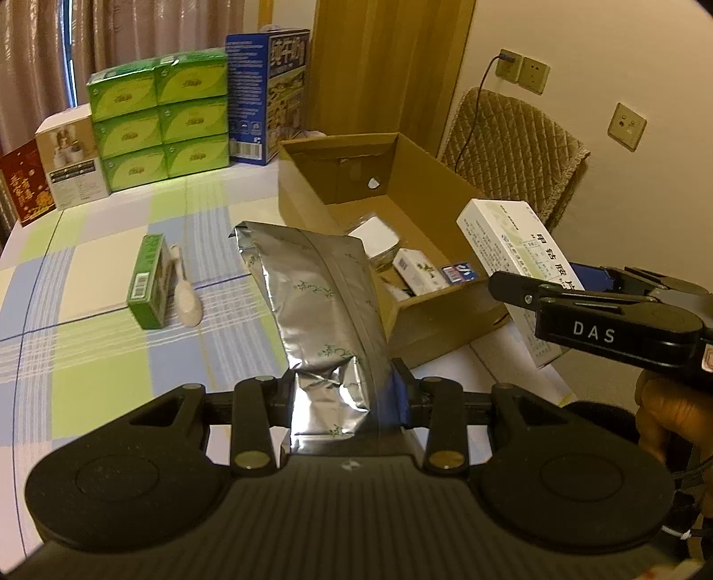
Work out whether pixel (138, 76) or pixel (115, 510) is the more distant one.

pixel (138, 76)

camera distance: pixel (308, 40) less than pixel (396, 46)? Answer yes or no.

yes

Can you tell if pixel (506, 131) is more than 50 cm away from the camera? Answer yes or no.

yes

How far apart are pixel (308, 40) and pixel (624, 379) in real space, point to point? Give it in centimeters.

114.9

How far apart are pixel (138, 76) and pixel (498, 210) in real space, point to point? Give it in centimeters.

57.6

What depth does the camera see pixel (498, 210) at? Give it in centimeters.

22.4

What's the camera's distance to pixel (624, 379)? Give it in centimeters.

62.6

